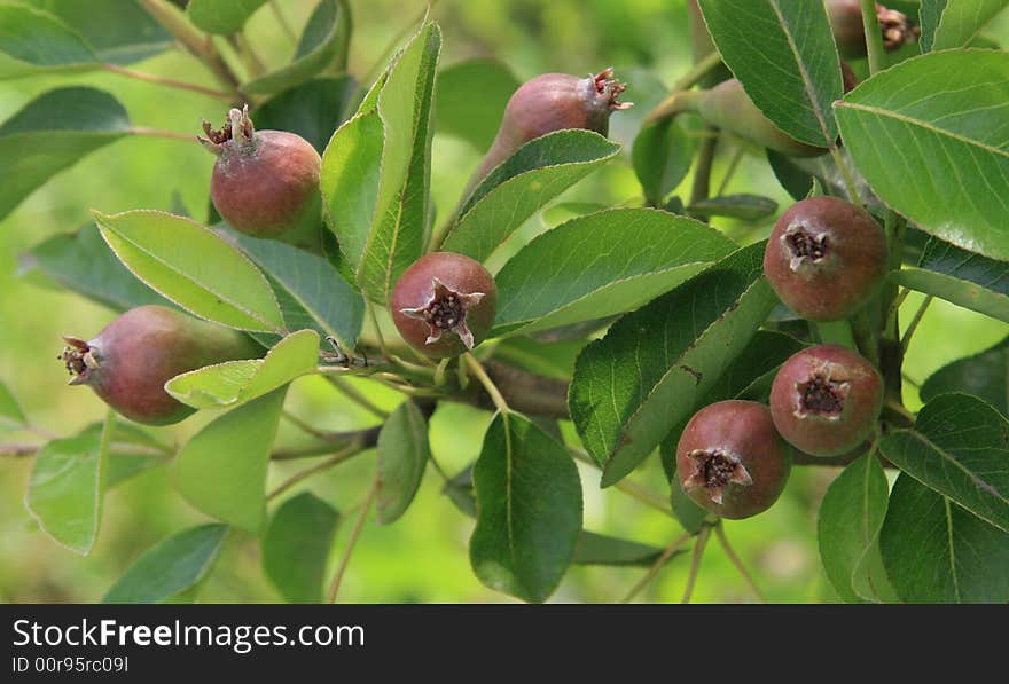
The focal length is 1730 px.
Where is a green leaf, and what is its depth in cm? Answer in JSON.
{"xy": [403, 167], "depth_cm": 29.2}
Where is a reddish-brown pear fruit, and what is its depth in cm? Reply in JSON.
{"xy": [150, 360], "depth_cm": 30.8}
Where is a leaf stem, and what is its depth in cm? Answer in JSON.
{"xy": [166, 81], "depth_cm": 40.1}
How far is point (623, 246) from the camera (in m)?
0.299
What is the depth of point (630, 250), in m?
0.298
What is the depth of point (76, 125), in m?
0.390
